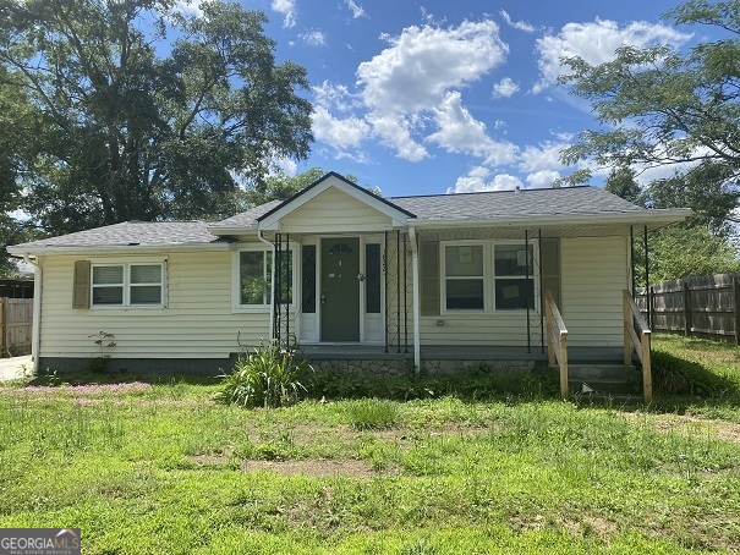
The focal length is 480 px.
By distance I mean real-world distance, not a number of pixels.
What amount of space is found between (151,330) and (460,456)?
312 inches

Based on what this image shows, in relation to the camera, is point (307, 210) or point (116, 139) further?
point (116, 139)

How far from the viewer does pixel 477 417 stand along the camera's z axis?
5.85 m

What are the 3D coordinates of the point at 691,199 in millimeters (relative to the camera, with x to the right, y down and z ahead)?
(9687, -2339, 14438)

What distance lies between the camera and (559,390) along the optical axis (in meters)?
7.11

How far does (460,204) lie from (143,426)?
685 centimetres

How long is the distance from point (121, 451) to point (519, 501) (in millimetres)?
3708

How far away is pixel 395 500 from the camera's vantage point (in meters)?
3.46

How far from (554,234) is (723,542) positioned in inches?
258

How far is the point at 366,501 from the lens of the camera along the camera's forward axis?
3.47 m

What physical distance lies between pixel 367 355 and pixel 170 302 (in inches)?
181

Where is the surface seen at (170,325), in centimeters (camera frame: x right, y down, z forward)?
(-419, 102, 1009)

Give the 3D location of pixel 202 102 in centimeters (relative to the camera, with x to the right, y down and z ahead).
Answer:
(-868, -910, 2484)

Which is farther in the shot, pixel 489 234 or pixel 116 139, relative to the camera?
pixel 116 139

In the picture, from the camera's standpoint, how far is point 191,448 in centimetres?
479

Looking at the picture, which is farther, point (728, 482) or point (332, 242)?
point (332, 242)

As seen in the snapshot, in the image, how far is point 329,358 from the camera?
827cm

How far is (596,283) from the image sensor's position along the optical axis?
9.01m

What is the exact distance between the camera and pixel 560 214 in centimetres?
754

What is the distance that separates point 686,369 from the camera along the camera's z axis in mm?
7219

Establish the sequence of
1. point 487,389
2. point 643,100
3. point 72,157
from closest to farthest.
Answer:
point 487,389, point 643,100, point 72,157

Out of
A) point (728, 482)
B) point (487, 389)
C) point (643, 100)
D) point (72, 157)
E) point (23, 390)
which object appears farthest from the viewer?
point (72, 157)

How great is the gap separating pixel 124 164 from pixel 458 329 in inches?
721
